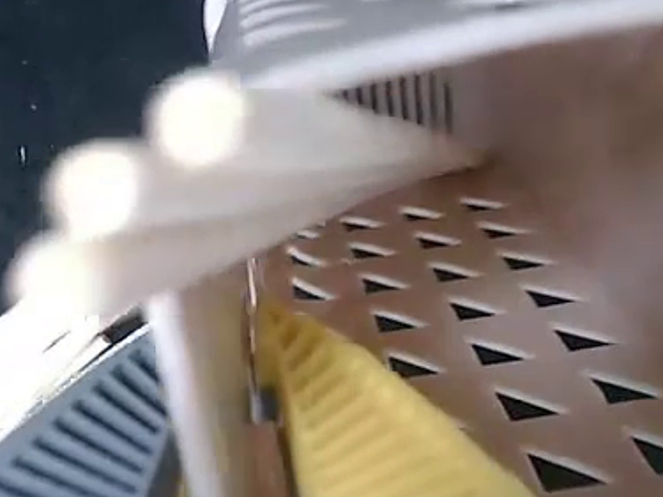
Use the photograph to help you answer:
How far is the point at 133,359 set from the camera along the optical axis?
0.110 m

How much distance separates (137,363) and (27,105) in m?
0.139

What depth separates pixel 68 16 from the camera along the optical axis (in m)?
0.214

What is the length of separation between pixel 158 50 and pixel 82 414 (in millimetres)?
143

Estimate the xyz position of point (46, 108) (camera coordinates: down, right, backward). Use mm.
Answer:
(-40, -81, -222)

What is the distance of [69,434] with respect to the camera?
0.095 m

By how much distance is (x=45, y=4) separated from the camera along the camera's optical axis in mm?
212

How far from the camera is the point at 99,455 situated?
93 millimetres

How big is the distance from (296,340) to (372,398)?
20 millimetres

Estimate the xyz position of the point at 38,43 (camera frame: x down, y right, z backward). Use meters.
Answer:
(-0.057, -0.081, -0.216)

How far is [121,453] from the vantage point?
0.094 meters

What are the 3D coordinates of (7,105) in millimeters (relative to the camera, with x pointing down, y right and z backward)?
(-40, -92, -221)

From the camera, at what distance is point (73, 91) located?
221 millimetres

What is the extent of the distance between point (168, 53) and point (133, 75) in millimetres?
12

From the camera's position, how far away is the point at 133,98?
22.4cm

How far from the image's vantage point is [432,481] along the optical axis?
93mm

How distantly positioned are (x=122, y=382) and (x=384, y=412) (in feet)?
0.112
